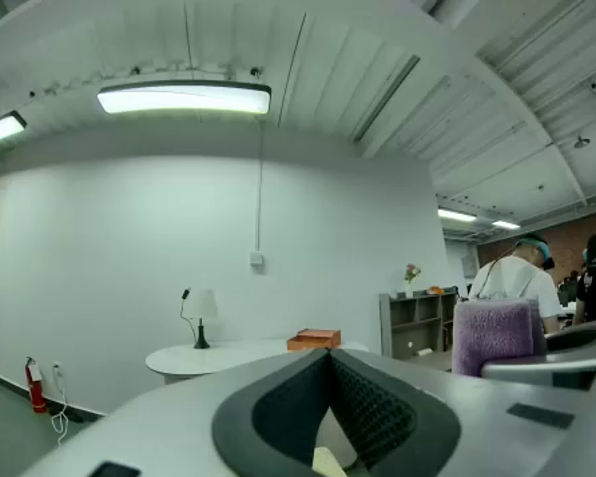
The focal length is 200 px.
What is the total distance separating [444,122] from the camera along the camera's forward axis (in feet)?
5.318

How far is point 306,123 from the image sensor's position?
1.898 m

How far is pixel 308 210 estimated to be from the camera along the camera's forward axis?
66.97 inches

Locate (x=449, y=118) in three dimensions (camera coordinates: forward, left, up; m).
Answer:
(1.560, -1.496, 1.274)

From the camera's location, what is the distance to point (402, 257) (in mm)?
1759

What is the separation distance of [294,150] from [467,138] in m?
1.990

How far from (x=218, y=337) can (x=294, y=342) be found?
0.610 metres

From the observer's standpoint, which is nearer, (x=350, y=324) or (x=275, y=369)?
(x=275, y=369)

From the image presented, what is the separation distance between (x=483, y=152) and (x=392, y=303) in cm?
234.1

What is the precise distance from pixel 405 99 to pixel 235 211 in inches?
68.15

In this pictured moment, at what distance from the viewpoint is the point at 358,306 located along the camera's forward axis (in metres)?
1.553

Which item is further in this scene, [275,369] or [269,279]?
[269,279]

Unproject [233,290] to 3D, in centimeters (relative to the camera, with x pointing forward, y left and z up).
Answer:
(142.2, 47.2, -37.0)

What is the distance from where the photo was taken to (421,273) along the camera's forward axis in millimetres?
1751

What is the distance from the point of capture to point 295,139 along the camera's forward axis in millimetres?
1891

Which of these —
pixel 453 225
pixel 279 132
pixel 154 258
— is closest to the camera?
pixel 154 258

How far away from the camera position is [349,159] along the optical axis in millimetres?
1952

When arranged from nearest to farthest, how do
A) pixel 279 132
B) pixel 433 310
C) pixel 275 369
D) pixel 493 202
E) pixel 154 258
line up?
pixel 275 369, pixel 154 258, pixel 433 310, pixel 279 132, pixel 493 202

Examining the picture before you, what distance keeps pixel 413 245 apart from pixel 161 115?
9.116 ft

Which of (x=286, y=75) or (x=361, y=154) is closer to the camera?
(x=286, y=75)

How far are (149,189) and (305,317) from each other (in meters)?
1.616

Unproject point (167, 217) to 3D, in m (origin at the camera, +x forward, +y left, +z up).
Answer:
(1.465, 1.007, 0.171)

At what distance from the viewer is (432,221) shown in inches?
77.54
